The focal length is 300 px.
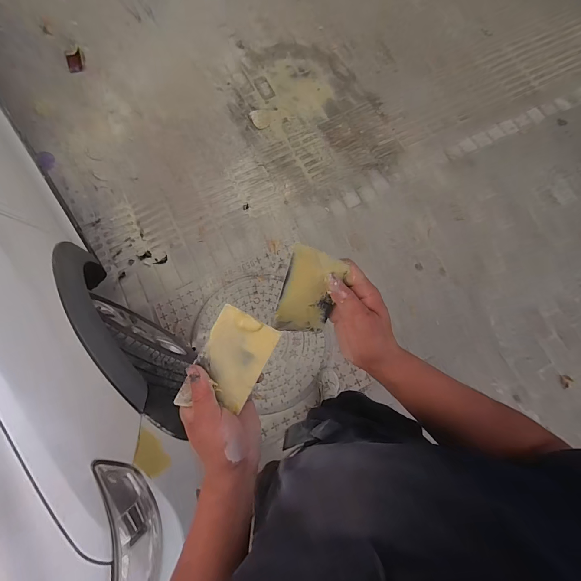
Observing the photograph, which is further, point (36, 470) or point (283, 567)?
point (36, 470)

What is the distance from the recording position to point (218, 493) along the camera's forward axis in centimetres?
33.5

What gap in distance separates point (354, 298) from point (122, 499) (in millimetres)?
730

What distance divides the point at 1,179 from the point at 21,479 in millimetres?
978

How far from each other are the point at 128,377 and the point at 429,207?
1.56 meters

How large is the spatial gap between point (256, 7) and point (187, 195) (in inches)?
56.52

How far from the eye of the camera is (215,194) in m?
1.71

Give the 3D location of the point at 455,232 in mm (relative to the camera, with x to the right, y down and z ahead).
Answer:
(858, -301, 1586)

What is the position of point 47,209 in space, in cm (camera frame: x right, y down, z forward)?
(-94.6, -31.4, 117.5)

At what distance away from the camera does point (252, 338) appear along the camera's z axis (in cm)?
35.1

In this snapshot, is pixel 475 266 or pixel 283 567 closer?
pixel 283 567

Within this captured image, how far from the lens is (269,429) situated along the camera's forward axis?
141.3 centimetres

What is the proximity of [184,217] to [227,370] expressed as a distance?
58.76 inches

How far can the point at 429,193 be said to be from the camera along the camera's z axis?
162.5 cm

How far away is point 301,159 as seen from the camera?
1743 mm

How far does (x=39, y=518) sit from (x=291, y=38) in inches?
98.99

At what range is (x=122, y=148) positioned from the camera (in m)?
1.80

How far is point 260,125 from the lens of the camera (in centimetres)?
179.5

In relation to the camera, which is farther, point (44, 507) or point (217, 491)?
point (44, 507)

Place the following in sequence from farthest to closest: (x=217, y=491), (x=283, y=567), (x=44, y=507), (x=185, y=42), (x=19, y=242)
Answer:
(x=185, y=42) → (x=19, y=242) → (x=44, y=507) → (x=217, y=491) → (x=283, y=567)

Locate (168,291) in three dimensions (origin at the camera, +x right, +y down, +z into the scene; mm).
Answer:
(-635, 3, 1570)

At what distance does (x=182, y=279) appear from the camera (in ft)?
5.21

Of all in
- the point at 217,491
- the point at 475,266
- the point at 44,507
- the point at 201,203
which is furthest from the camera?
the point at 201,203
